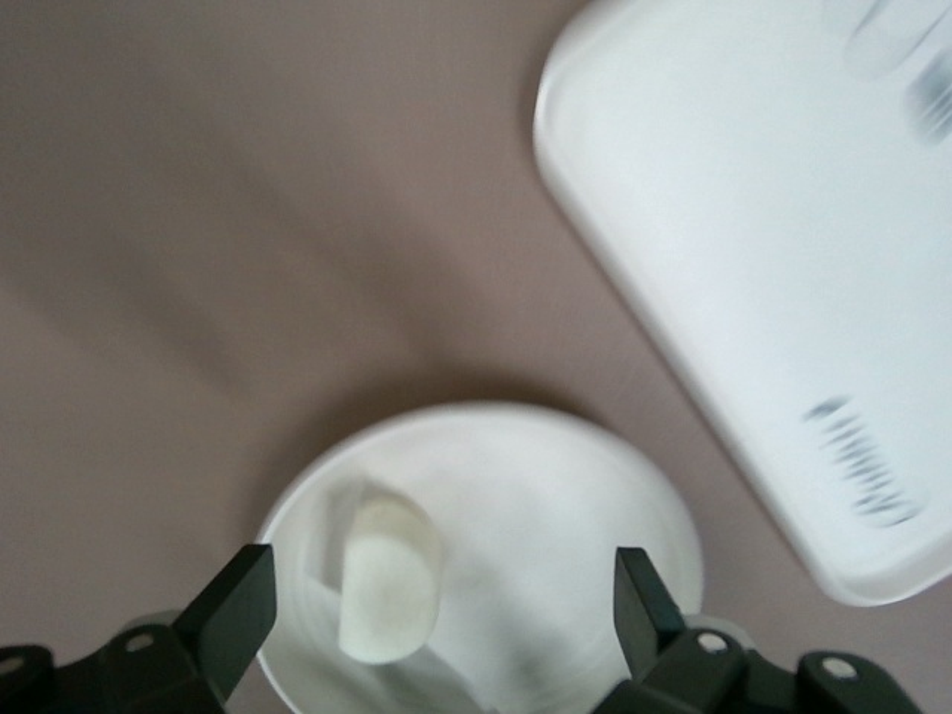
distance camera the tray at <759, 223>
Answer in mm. 226
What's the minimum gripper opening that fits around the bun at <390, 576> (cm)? 4.1
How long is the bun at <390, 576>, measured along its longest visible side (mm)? 72
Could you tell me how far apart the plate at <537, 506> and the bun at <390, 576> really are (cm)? 7.1
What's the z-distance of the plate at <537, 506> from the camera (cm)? 26.1
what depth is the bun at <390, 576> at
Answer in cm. 24.2
